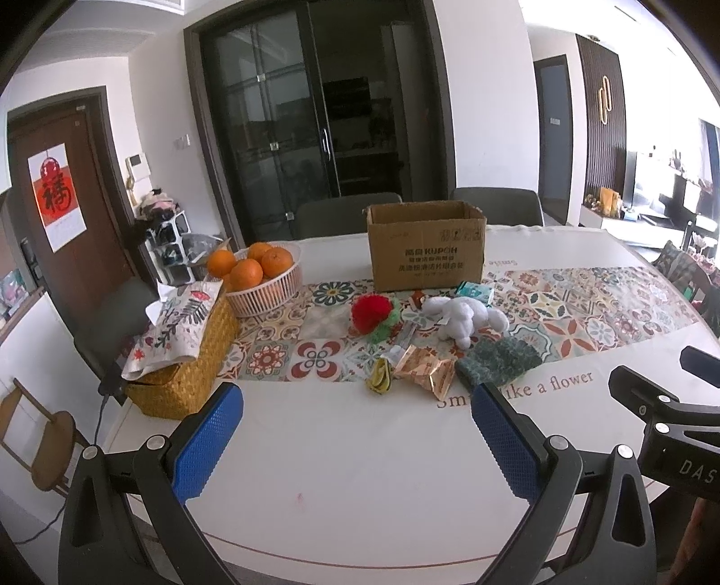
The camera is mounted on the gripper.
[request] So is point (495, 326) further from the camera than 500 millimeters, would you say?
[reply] no
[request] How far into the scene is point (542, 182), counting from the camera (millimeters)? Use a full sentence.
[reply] Point (542, 182) is at a depth of 3006 millimeters.
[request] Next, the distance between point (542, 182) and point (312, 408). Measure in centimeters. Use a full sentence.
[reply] Point (312, 408) lies at a distance from point (542, 182) of about 421.8 centimeters.
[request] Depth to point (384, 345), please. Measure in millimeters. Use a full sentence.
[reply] From where the picture was taken, point (384, 345) is about 466 millimeters away.
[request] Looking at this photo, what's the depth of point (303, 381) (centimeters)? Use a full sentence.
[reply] Looking through the camera, point (303, 381) is about 42.4 centimeters away.
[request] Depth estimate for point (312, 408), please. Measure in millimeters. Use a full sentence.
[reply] The distance between the lens and point (312, 408) is 381 millimeters.
